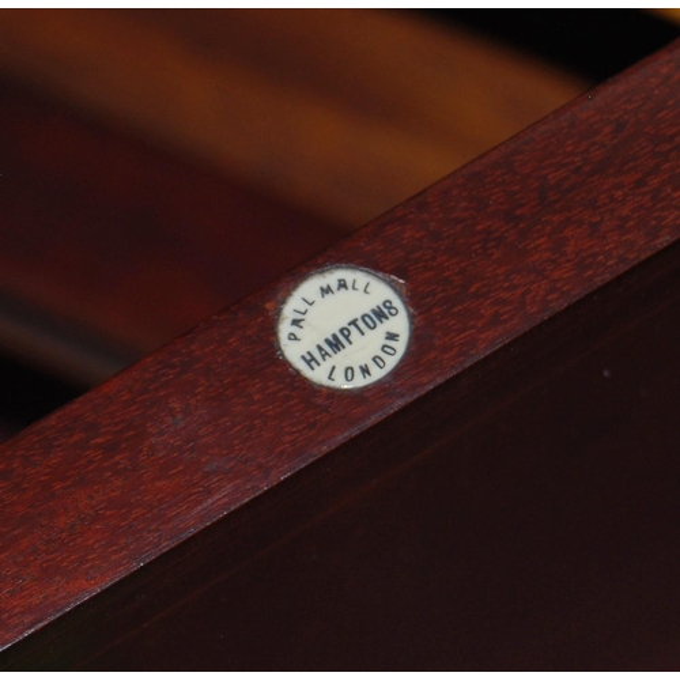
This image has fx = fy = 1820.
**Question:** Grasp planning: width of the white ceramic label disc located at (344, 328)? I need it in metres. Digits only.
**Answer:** 0.015

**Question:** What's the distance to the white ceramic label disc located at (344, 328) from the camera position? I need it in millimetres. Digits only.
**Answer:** 203

